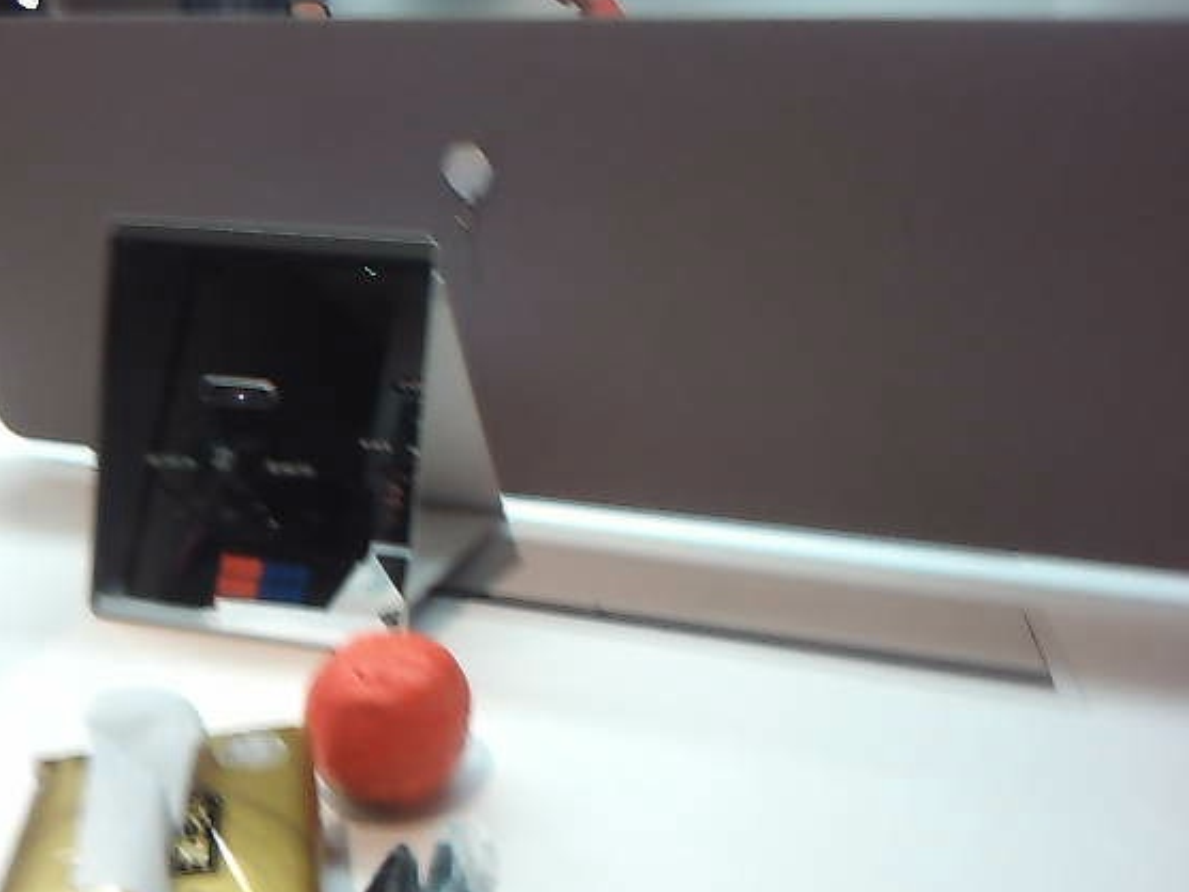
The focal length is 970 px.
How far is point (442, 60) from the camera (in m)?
0.611
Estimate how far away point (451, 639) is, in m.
0.557
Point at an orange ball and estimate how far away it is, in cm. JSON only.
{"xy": [389, 701], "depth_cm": 38.9}
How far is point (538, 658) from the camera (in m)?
0.541
